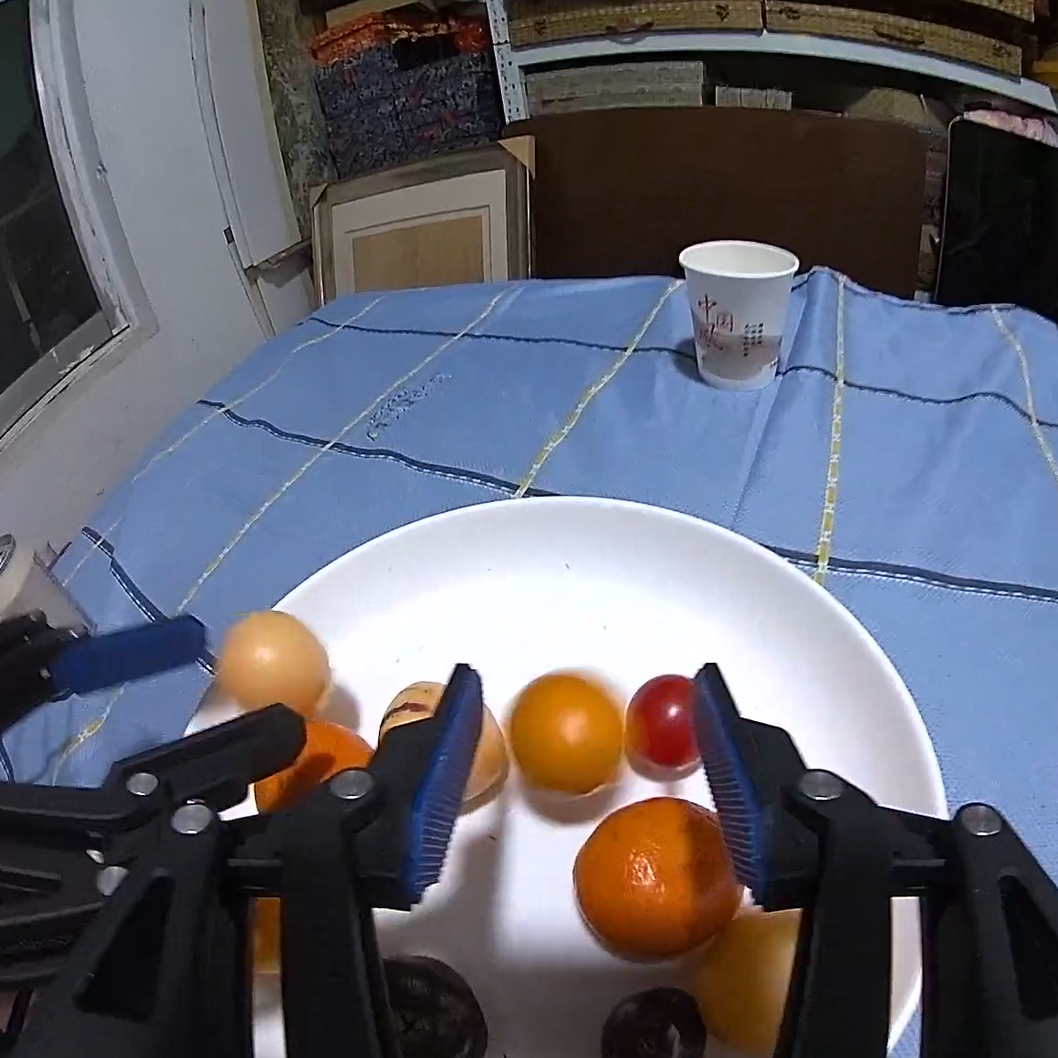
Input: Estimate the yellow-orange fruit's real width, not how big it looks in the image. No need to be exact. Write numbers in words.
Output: Three centimetres.
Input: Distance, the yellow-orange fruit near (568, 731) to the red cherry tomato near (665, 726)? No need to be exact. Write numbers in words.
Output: Three centimetres.
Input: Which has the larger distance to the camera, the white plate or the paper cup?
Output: The paper cup.
